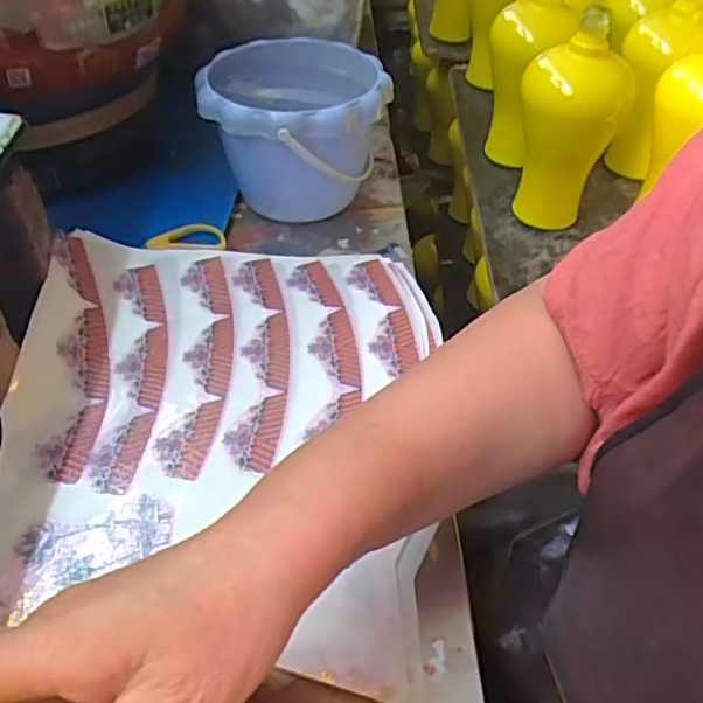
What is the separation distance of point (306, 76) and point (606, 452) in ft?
1.550

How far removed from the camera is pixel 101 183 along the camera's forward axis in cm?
62.3

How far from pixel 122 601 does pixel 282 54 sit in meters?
0.541

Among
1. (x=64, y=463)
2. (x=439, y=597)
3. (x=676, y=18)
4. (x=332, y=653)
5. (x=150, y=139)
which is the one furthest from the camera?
(x=676, y=18)

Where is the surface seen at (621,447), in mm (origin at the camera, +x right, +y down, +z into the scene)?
(109, 39, 273)

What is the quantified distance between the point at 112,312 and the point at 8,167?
12.2cm

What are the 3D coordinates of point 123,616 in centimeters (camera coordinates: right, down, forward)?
(-7.0, 8.1, 20.7)

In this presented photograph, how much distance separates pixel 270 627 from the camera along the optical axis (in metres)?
0.224

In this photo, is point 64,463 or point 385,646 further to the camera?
point 64,463

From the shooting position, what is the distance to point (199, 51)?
2.514 ft

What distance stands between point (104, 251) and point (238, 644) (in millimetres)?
391

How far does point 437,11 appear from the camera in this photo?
4.232ft

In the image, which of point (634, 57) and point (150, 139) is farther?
point (634, 57)

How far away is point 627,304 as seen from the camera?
29.3 cm

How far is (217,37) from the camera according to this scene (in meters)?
0.768

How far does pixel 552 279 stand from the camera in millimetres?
344

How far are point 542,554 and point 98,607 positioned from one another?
0.284m

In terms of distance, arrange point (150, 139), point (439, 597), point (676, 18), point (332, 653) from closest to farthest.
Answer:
point (332, 653), point (439, 597), point (150, 139), point (676, 18)

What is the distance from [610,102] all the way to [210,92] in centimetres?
37.1

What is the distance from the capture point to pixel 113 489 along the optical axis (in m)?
0.398

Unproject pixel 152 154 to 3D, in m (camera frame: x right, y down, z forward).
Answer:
(-0.194, -0.191, 0.660)

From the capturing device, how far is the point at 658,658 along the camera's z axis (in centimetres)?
21.2

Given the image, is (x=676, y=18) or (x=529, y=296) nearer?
(x=529, y=296)
